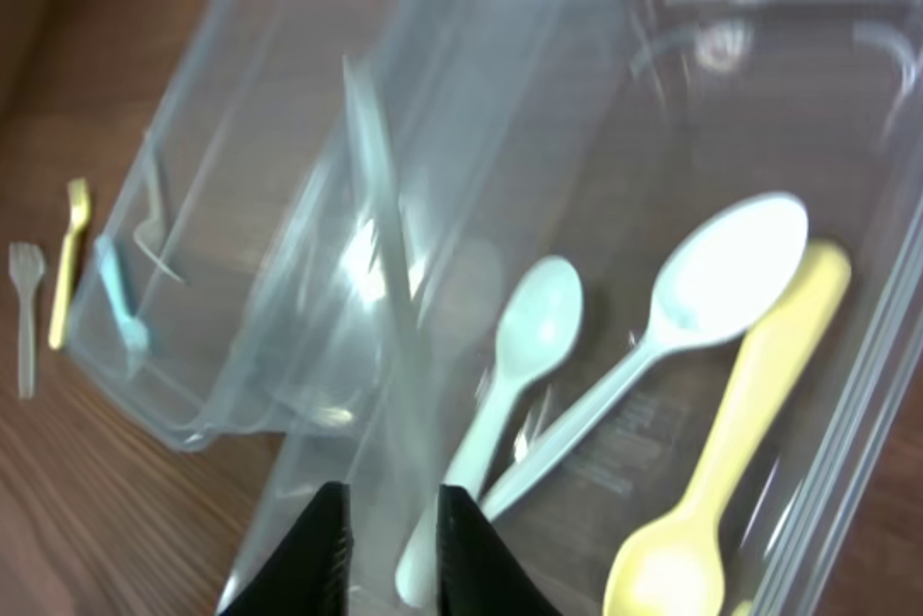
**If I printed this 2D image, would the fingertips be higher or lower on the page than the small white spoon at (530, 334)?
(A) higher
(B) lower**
B

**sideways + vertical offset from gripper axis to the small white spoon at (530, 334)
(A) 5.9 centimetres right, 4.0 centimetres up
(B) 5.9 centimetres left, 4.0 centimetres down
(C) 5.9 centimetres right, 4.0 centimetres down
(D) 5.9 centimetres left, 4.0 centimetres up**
C

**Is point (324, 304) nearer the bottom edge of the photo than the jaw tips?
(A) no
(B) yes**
A

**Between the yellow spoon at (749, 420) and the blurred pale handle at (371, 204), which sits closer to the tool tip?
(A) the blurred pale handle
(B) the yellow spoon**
B

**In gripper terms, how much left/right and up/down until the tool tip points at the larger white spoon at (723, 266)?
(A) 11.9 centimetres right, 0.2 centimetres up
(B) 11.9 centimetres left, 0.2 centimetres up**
A

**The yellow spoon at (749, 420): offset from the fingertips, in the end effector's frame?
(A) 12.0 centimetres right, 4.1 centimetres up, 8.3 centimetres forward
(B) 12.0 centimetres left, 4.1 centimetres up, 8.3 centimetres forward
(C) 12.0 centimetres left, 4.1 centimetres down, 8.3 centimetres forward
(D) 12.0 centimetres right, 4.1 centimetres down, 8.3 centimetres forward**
D

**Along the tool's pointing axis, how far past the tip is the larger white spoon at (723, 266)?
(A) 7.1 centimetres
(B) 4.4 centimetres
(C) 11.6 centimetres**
C

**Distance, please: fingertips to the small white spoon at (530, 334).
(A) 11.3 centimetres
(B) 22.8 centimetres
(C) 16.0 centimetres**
C

